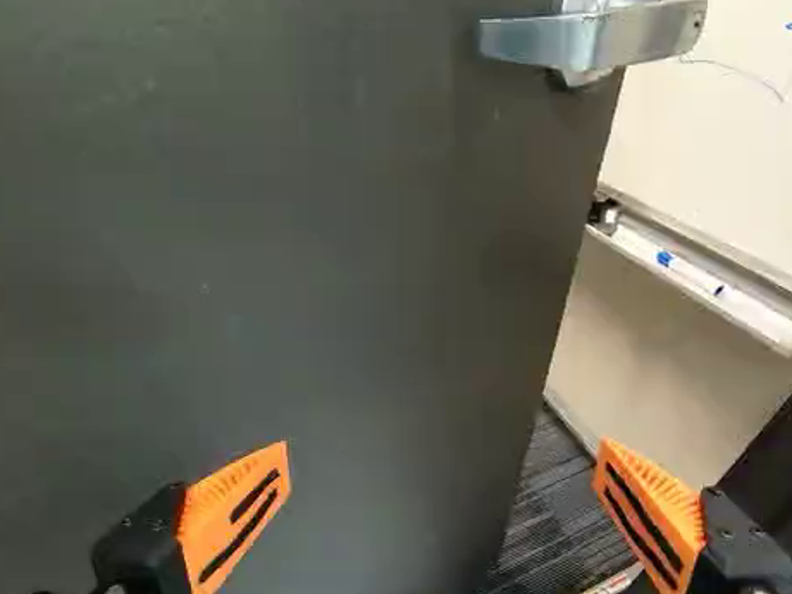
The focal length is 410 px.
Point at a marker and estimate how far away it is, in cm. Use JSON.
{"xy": [691, 274], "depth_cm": 63.2}
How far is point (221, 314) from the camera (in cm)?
21.7
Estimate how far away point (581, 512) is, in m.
1.040
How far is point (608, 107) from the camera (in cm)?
34.2
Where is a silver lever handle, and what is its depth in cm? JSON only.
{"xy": [612, 24], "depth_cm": 19.8}
